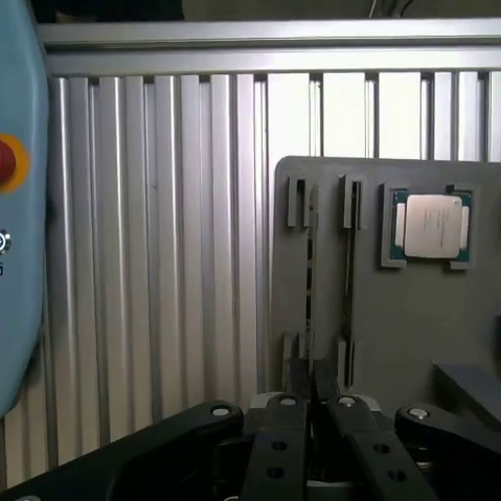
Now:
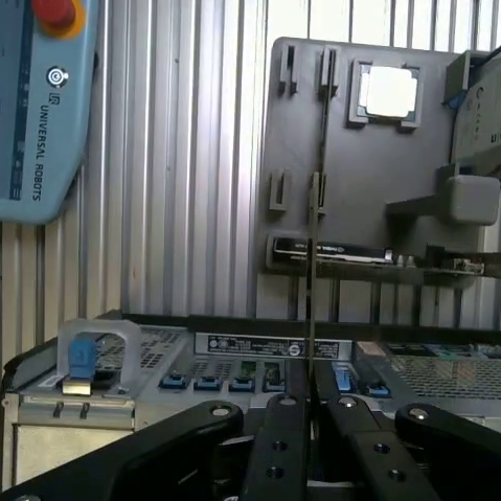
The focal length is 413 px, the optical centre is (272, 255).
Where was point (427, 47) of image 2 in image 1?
[478, 157]
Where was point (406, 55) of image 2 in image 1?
[451, 172]
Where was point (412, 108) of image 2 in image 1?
[464, 245]
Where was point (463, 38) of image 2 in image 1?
out of view
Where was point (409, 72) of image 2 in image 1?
[459, 199]
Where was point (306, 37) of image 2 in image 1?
[319, 154]
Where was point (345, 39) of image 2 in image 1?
[370, 152]
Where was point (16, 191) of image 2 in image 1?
out of view
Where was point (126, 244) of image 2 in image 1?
[103, 424]
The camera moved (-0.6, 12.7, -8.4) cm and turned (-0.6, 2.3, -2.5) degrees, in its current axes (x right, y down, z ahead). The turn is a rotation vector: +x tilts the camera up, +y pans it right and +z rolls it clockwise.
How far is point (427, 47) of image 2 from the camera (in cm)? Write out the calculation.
Same point in image 1: (478, 157)
Lens distortion: small
Without the rotation = (478, 157) rotated by (0.6, -2.3, 2.5) degrees = (462, 163)
Shift in y = 163 - 47 = 116 px
Pixels from centre = 163 - 255 = -92 px
Depth = (focal length · move down - pixels from centre · move ahead) / shift = (413 · 12.7 - (-92) · (-8.4)) / 116 = (5245.1 - 772.8) / 116 = 4472.3 / 116 = 38.6 cm
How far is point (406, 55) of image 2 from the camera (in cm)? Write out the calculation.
Same point in image 1: (451, 172)
Lens distortion: small
Without the rotation = (451, 172) rotated by (0.6, -2.3, 2.5) degrees = (435, 176)
Shift in y = 176 - 55 = 121 px
Pixels from centre = 176 - 255 = -79 px
Depth = (focal length · move down - pixels from centre · move ahead) / shift = (413 · 12.7 - (-79) · (-8.4)) / 121 = (5245.1 - 663.6) / 121 = 4581.5 / 121 = 37.9 cm
